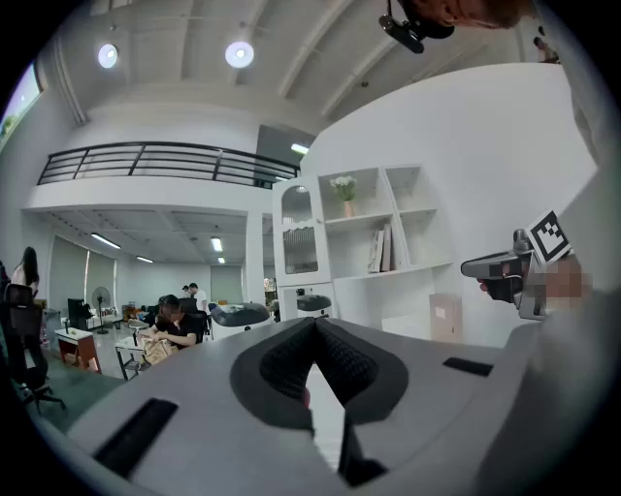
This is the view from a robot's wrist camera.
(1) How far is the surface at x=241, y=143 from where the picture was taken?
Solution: Approximately 249 cm.
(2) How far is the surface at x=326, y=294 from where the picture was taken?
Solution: Approximately 185 cm.
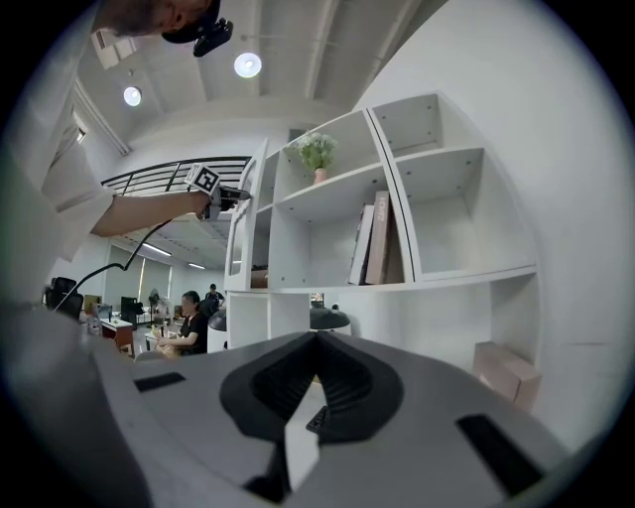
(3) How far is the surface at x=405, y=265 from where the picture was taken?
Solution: Approximately 28 cm.
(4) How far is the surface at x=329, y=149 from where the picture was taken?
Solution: Approximately 52 cm.
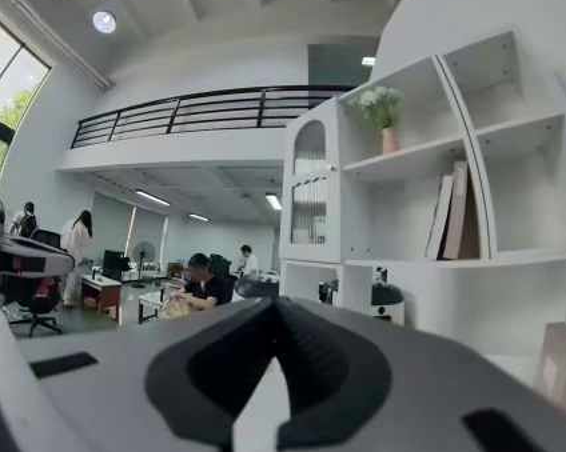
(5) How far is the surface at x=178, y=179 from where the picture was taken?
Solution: Approximately 349 cm.
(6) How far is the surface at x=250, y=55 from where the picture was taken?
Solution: Approximately 281 cm.
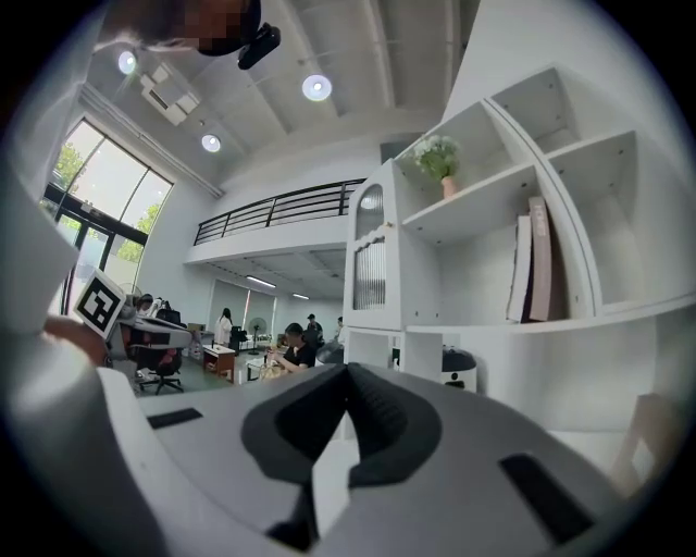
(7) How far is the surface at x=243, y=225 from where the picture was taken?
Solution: Approximately 320 cm.
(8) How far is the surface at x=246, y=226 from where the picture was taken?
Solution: Approximately 316 cm.
